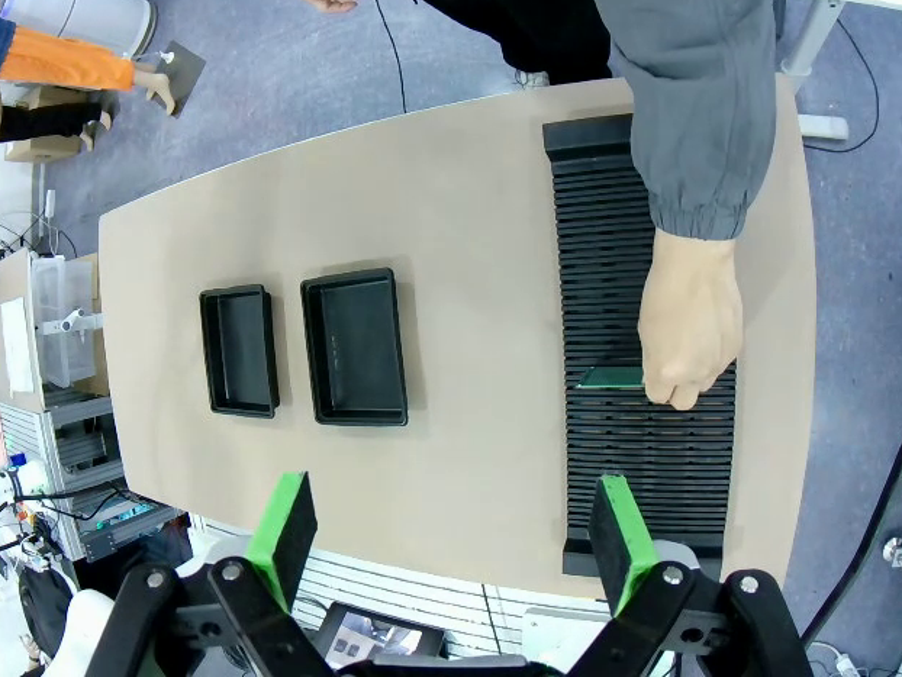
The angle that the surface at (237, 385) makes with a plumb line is 89°.
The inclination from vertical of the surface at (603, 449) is 89°.
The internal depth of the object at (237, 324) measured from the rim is 0.03 m.
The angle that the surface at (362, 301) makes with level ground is 1°.
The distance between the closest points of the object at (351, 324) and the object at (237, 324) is 0.07 m.
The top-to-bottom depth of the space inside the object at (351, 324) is 0.03 m.
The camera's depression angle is 66°.
